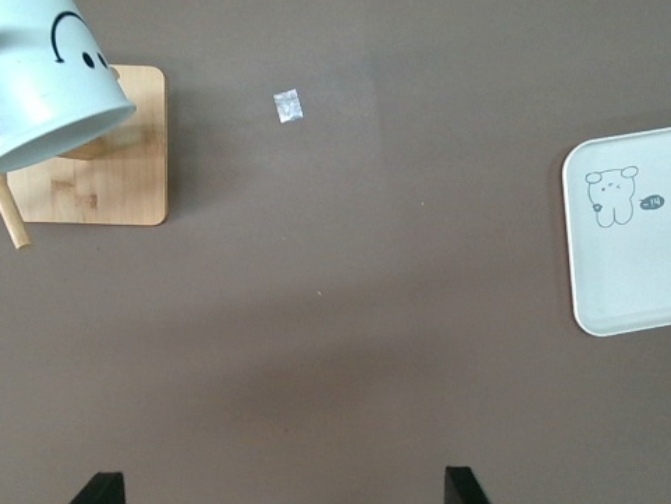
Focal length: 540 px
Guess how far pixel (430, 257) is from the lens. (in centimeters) Pixel (430, 257) sits about 59.5 cm away.
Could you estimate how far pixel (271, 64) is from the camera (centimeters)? The depth is 56.0 cm.
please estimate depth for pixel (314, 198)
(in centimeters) Looks like 57.9 cm.
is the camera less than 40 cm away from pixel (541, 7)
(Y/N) N
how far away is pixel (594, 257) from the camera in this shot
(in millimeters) The camera is 607 mm from pixel (594, 257).
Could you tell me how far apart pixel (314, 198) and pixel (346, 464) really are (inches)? Roughly 12.1 in in a straight line.
